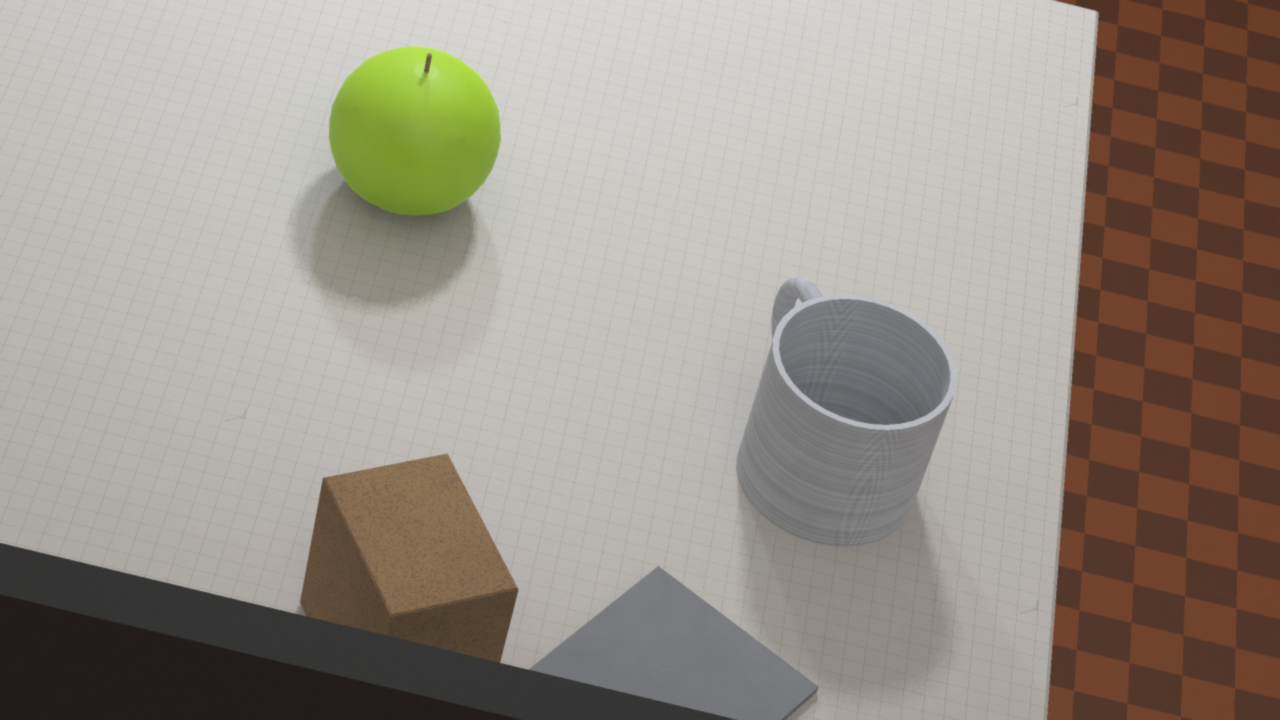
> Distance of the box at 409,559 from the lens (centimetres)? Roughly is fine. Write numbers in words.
One hundred thirty-seven centimetres
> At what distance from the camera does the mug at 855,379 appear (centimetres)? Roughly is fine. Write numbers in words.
One hundred fifty-seven centimetres
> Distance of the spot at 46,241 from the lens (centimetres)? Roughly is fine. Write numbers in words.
One hundred fifty-seven centimetres
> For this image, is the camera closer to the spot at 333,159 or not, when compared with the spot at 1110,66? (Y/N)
Y
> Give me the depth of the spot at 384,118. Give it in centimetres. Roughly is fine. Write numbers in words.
One hundred fifty-eight centimetres
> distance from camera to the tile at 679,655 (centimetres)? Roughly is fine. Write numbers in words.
One hundred forty-six centimetres
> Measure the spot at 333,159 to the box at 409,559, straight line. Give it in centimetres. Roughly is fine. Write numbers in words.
Thirty-four centimetres
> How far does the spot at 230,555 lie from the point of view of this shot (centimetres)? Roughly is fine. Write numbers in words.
One hundred forty-six centimetres
